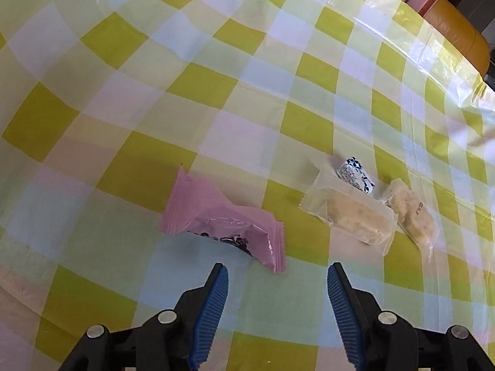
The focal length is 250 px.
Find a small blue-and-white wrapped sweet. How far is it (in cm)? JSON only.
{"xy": [356, 174], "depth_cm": 21.4}
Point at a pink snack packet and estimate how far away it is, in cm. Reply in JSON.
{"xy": [221, 222], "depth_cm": 13.2}
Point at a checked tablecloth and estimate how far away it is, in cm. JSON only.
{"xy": [113, 58], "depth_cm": 16.7}
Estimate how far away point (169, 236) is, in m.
0.141
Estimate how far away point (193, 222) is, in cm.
11.9
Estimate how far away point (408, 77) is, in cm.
34.7
